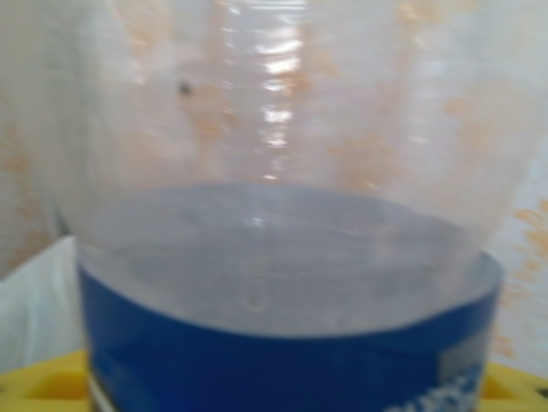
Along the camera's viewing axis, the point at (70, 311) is 28.5 centimetres out.
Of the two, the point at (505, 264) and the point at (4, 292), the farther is the point at (505, 264).
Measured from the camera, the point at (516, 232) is 28.0 centimetres away.
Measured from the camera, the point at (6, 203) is 34.9 centimetres away.
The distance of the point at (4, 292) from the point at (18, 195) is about 14.9 centimetres.
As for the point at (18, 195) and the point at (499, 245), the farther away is the point at (18, 195).
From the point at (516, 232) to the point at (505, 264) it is 2.9 centimetres.
